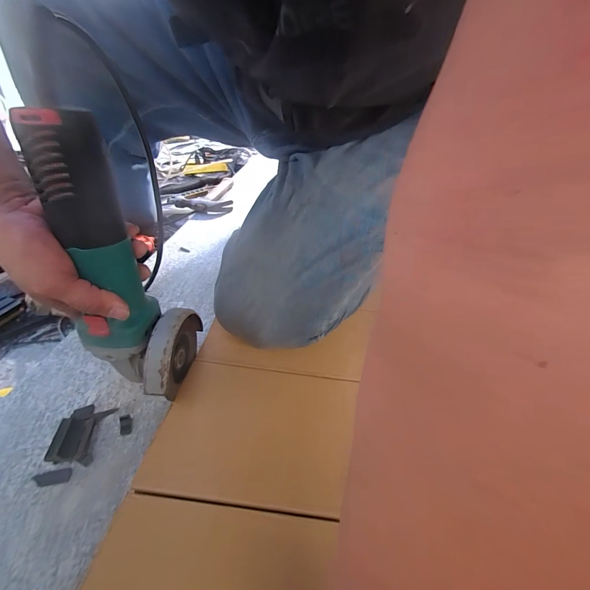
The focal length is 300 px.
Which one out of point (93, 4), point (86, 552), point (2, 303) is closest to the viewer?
point (86, 552)

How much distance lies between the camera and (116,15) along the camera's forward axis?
0.38m

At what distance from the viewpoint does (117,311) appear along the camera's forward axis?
0.28 m

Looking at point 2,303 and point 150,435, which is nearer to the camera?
point 150,435

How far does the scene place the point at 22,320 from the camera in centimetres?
54.1

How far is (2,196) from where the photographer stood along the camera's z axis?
0.24 m

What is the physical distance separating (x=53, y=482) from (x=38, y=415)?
0.287ft

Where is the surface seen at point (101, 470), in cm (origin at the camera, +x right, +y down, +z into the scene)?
(-18.8, 17.0, 29.3)

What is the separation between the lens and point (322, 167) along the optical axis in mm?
333

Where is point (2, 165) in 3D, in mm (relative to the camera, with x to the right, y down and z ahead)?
(-237, -105, 244)

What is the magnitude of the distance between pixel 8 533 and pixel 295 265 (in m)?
0.34

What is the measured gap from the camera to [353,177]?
1.067ft

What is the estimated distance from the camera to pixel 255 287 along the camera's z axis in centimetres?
32.7

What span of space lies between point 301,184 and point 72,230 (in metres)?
0.22

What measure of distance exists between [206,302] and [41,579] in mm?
360

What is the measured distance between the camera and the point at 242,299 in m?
0.33

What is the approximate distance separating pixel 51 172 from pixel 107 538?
0.28 meters

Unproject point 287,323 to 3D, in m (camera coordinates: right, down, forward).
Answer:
(-0.008, 0.032, 0.339)

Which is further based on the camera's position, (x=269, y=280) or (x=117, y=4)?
(x=117, y=4)

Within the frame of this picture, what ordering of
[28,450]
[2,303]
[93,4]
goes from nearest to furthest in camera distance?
[28,450], [93,4], [2,303]

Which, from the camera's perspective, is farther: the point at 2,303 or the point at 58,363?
the point at 2,303

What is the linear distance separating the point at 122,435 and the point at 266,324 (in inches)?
7.55

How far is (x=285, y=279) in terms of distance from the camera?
32.2 cm
